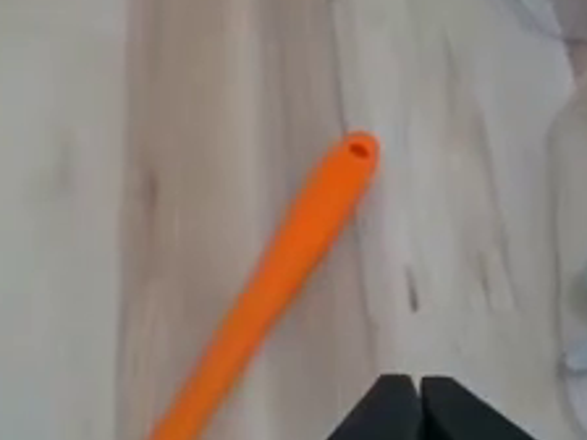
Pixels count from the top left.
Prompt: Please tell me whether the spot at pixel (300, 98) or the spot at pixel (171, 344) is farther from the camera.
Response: The spot at pixel (300, 98) is further.

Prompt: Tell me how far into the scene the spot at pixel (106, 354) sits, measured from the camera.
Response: Roughly 0.247 m from the viewpoint.

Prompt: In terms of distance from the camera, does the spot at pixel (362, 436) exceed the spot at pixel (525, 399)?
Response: no

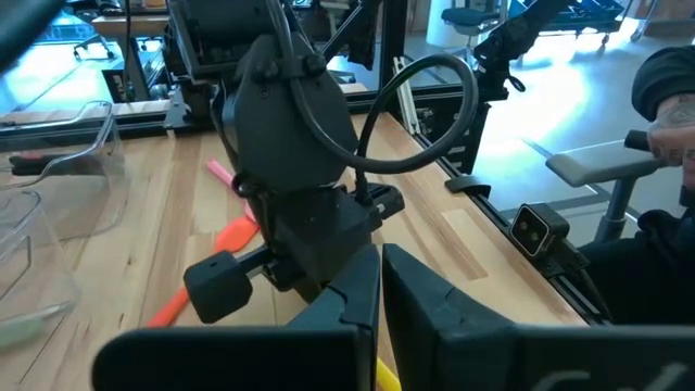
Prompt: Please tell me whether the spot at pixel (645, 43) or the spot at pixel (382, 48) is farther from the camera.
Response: The spot at pixel (645, 43) is further.

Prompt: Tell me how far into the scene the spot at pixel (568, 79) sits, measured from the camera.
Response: Roughly 3.504 m from the viewpoint.

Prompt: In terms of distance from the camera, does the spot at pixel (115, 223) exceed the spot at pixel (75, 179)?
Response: no

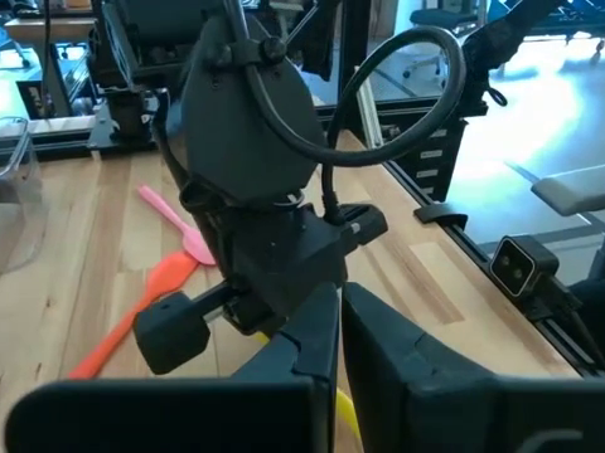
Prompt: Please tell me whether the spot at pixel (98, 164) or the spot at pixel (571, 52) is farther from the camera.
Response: The spot at pixel (571, 52) is further.

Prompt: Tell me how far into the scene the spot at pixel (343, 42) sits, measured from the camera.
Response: Roughly 0.639 m from the viewpoint.

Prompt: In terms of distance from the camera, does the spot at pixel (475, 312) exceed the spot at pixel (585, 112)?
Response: no

